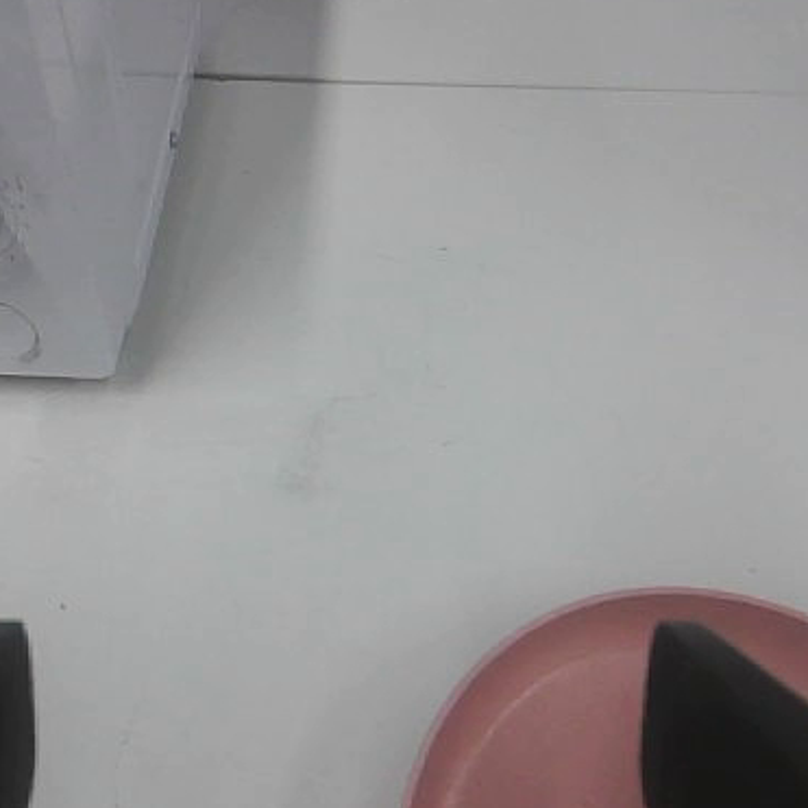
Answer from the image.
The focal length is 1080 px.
(1) Work out how the tool tip must move in its own frame to touch the flat pink round plate at pixel (562,806). I need it in millimeters.
Solution: right 77, down 181 and forward 191
